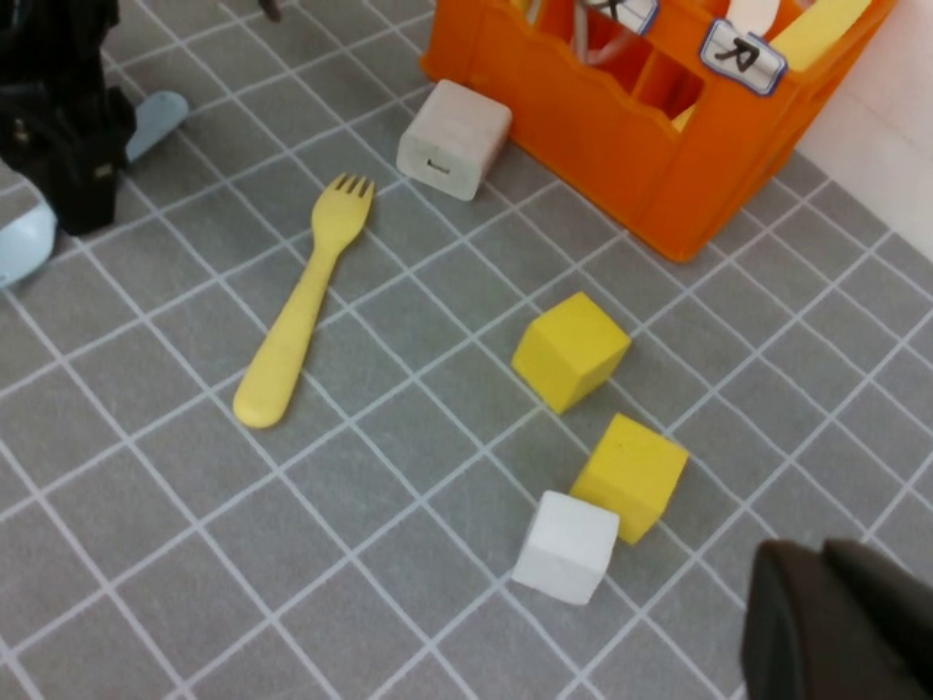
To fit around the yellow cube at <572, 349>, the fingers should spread 4.8 cm.
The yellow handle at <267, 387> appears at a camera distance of 39.1 cm.
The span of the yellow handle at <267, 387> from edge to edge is 1.9 cm.
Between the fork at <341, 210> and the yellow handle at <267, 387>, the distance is 11.0 cm.
